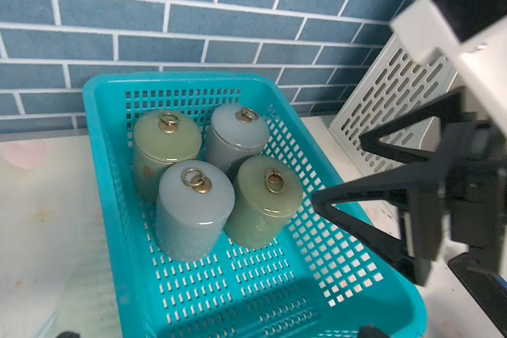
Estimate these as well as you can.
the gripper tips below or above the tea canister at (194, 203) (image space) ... below
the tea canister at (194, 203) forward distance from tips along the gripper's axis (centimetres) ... 18.0
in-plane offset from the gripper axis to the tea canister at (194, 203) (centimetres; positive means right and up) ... (-2.4, -6.9)
